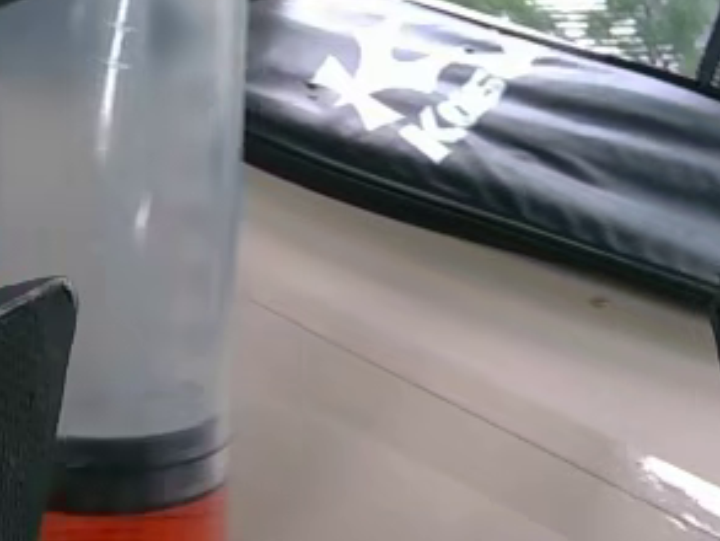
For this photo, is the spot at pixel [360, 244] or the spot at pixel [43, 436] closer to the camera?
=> the spot at pixel [43, 436]
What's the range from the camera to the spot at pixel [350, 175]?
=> around 17 in
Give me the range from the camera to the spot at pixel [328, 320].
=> around 15 in
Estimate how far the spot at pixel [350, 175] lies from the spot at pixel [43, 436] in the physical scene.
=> around 14 in
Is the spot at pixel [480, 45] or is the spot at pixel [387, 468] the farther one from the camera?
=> the spot at pixel [480, 45]
